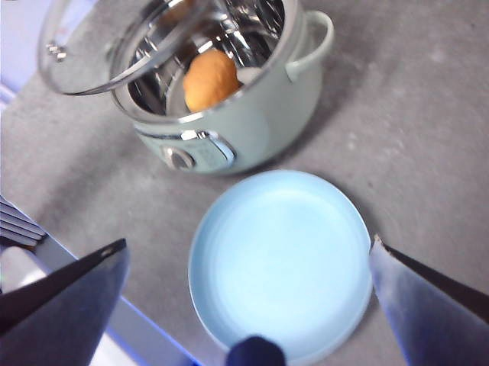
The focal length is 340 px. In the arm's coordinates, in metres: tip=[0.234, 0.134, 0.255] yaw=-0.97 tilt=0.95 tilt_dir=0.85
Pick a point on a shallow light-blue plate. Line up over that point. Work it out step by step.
Shallow light-blue plate: at (279, 260)
Spot straight below the gripper: (328, 332)
Gap right in the image ~ -0.046 m
Gap up in the image ~ 0.076 m
Image right, in the arm's axes = (cos(yaw), sin(yaw)) = (cos(-0.97), sin(-0.97)) = (0.565, -0.825)
Image up, in the arm's axes = (-sin(yaw), cos(yaw)) = (0.825, 0.565)
Move = gap right * image right + gap up * image up = -0.046 * (0.565, -0.825) + 0.076 * (0.825, 0.565) = (0.037, 0.081) m
Target = tip + move = (0.234, 0.134) + (0.037, 0.081) = (0.271, 0.215) m
Distance to move = sqrt(0.037**2 + 0.081**2) = 0.089 m
Already lined up (within 0.02 m)? 0.089 >= 0.02, so no
